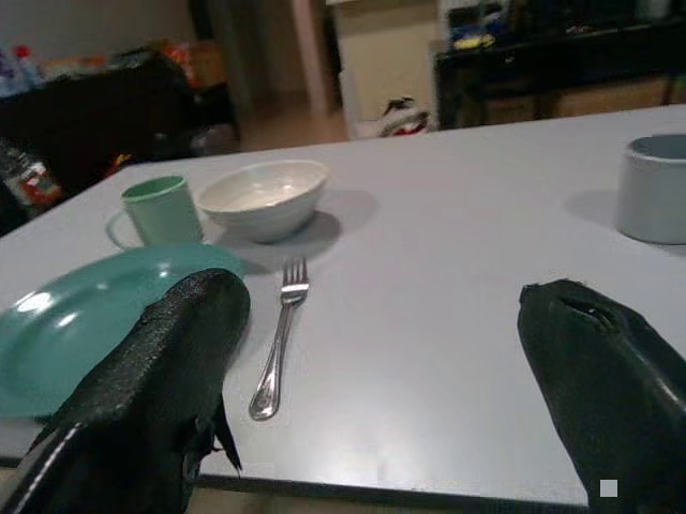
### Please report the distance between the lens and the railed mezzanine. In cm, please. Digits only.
Not in this picture

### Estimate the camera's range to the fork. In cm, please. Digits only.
36.4

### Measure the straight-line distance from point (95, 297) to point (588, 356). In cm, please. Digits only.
48.0

